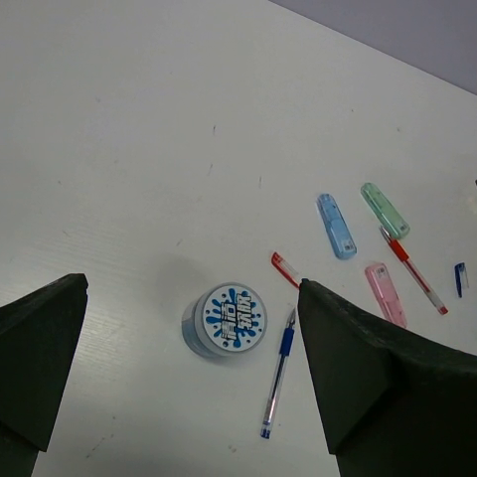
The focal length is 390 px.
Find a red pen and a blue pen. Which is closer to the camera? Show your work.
Red pen: at (395, 243), depth ≈ 50.3 cm
Blue pen: at (288, 335), depth ≈ 42.1 cm
Depths: 42.1 < 50.3
Closer to the camera: blue pen
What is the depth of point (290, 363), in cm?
41.9
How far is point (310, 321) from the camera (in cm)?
13.0
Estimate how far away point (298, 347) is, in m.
0.43
